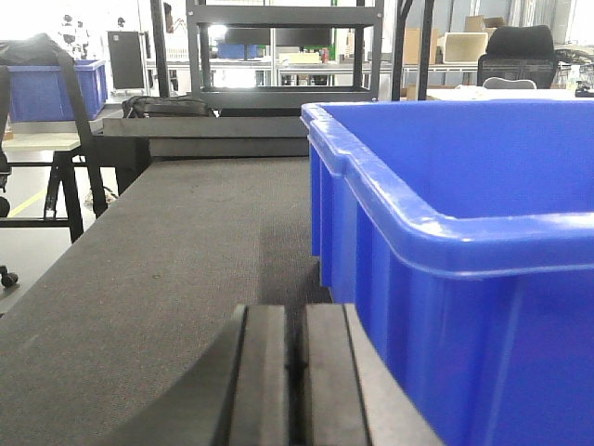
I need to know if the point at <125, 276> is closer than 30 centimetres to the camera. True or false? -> false
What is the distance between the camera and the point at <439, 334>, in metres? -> 0.188 metres
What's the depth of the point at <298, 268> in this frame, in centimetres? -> 51.3 centimetres
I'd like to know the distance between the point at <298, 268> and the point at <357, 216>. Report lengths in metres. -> 0.263 metres
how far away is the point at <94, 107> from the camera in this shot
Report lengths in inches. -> 56.3 inches
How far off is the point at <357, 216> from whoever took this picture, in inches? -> 10.2 inches
